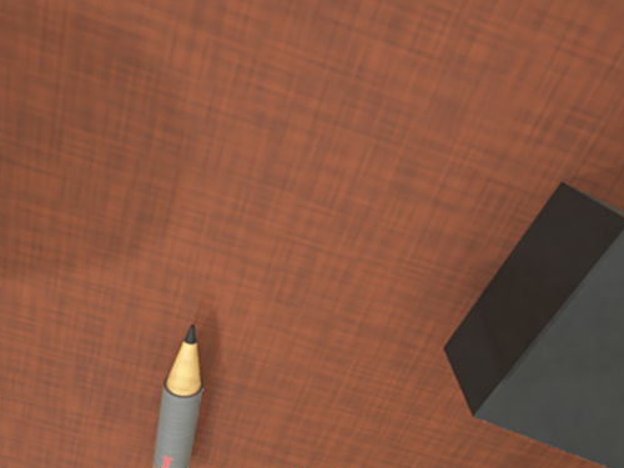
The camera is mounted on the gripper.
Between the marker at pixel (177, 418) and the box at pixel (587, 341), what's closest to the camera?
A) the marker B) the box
B

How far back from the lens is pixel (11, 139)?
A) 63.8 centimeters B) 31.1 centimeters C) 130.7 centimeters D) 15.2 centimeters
D

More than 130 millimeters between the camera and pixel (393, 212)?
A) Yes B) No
A

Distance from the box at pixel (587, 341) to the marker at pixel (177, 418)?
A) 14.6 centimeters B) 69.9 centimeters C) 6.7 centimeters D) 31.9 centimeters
A

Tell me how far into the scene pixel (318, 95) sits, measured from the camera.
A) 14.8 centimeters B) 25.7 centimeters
A

